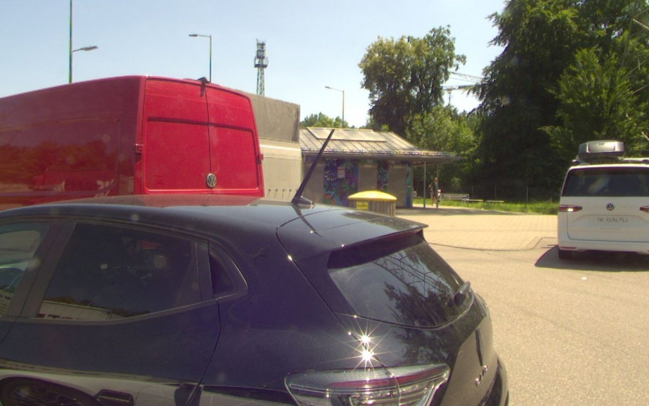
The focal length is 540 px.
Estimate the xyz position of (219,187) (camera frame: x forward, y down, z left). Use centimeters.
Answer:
(556, -16, 109)

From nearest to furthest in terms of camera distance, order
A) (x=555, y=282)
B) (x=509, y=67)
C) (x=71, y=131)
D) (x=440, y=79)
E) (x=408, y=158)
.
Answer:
(x=71, y=131), (x=555, y=282), (x=408, y=158), (x=509, y=67), (x=440, y=79)

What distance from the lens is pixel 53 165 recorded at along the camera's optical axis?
5.50m

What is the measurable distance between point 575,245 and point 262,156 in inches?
276

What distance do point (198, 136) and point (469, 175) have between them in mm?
59544

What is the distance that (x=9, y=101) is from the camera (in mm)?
6173

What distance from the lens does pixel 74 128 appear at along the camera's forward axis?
17.6ft

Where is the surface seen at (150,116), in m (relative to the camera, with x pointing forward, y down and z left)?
(4.93, -0.77, 1.61)

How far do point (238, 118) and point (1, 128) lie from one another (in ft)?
9.43

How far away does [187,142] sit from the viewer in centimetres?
525

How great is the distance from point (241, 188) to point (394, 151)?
76.9ft

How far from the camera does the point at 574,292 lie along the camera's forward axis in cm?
791

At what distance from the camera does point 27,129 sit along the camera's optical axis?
585 centimetres

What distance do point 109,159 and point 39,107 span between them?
1437 mm

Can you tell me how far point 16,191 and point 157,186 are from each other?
2.07 m

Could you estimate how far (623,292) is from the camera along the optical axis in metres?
7.85

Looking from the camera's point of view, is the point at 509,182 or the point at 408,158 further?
the point at 509,182

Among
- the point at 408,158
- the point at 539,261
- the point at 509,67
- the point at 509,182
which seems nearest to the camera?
the point at 539,261

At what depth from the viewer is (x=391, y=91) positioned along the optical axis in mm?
63105

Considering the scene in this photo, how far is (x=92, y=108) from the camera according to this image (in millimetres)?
5194

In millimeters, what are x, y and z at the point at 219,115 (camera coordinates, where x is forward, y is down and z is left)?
(5617, -887, 1100)

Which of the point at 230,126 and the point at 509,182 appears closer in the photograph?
the point at 230,126
